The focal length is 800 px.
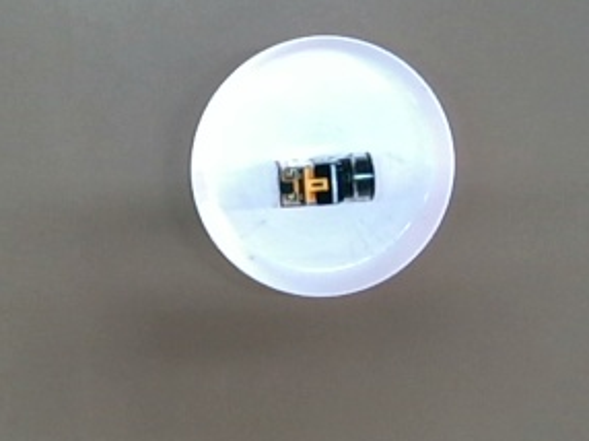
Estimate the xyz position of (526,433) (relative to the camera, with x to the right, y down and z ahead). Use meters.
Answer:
(0.178, 0.164, 0.635)

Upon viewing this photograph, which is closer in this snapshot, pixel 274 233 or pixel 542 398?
pixel 274 233

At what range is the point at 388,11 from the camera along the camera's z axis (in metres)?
0.563

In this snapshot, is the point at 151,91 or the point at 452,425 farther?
the point at 452,425

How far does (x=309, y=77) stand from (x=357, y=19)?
0.174ft

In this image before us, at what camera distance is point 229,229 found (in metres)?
0.576

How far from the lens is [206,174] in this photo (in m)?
0.566

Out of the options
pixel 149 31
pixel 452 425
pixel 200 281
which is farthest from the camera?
pixel 452 425

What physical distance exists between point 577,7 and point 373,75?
15.3cm

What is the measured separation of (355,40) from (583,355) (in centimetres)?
29.8

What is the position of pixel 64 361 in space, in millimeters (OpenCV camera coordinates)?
(-174, 107, 595)

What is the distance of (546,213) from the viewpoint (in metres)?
0.601

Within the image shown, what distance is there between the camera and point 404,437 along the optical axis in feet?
2.060

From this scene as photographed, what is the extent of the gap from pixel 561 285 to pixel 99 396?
358mm

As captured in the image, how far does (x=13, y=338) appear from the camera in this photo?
588 millimetres

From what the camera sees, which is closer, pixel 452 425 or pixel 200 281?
pixel 200 281

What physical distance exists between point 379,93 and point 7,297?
311 mm

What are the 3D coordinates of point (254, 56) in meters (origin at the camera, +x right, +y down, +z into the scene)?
(-0.028, -0.112, 0.541)

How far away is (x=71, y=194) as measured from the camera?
57.0 cm

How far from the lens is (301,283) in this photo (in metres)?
0.583

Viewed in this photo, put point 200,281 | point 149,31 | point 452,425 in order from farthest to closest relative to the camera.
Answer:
point 452,425, point 200,281, point 149,31

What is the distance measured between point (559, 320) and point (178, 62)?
34.2 cm

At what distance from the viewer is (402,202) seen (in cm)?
58.4
